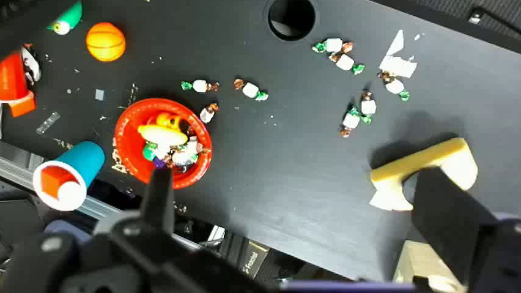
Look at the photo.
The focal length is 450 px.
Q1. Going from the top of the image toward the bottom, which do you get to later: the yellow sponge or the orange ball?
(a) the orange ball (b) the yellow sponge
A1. (b) the yellow sponge

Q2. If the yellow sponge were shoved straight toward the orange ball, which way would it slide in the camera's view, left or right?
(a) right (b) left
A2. (b) left

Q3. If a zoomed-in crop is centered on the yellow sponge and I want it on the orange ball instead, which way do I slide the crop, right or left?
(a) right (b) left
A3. (b) left

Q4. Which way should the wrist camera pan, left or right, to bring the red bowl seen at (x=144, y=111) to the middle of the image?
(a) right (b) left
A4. (b) left

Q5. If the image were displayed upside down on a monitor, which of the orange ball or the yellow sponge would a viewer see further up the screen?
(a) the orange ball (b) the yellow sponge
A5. (b) the yellow sponge

